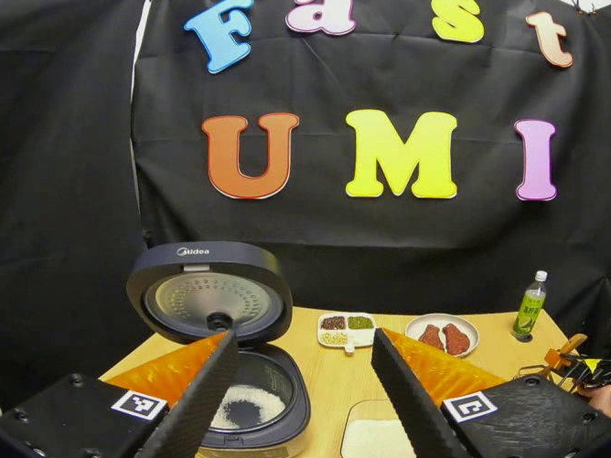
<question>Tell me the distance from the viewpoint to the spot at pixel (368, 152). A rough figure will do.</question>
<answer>From where the picture was taken, the spot at pixel (368, 152) is about 31 in away.</answer>
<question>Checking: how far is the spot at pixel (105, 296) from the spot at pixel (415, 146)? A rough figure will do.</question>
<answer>The real-world distance between the spot at pixel (105, 296) and the spot at pixel (415, 146) is approximately 44 in.</answer>
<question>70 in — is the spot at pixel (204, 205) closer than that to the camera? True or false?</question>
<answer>True.</answer>
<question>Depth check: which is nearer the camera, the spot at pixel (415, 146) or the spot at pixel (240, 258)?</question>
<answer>Comparing the spot at pixel (415, 146) with the spot at pixel (240, 258), the nearer to the camera is the spot at pixel (240, 258).</answer>
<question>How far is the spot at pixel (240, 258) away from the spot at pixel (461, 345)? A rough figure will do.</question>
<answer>A straight line from the spot at pixel (240, 258) to the spot at pixel (461, 345) would be 22 in long.</answer>
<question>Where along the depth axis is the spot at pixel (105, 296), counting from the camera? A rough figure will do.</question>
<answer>The spot at pixel (105, 296) lies at roughly 31 in from the camera.</answer>
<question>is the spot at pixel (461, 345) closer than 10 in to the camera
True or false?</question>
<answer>False.</answer>
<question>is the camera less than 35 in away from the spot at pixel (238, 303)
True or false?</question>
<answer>True.</answer>
